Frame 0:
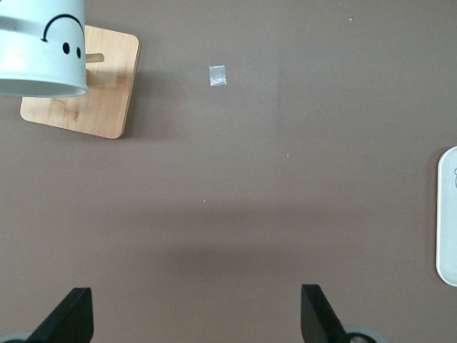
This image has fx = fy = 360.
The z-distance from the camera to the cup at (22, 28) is 25 centimetres.
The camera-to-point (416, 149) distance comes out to 55 centimetres.
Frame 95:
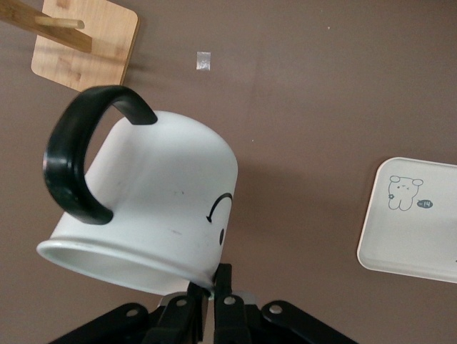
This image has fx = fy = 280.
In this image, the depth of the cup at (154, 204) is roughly 13 centimetres.
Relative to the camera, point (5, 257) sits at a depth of 58 centimetres.
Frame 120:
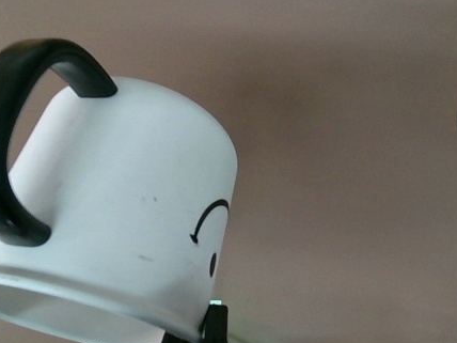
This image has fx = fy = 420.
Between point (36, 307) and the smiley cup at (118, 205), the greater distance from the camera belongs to point (36, 307).
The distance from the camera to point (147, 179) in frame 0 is 55 centimetres.
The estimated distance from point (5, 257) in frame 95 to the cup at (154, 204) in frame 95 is 66 centimetres.
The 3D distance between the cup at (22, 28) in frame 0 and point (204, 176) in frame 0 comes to 34 centimetres.
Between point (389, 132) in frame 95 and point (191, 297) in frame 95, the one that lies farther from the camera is point (389, 132) in frame 95.
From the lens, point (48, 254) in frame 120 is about 11 centimetres away.
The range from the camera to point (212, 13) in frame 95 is 46 centimetres.
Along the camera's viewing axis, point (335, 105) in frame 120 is 47 centimetres out.
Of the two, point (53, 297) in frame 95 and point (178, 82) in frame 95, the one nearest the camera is point (178, 82) in frame 95.
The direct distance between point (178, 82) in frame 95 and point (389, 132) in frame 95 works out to 38 centimetres.
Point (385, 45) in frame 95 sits 46 centimetres from the camera.
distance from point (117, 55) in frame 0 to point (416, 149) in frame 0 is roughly 48 centimetres
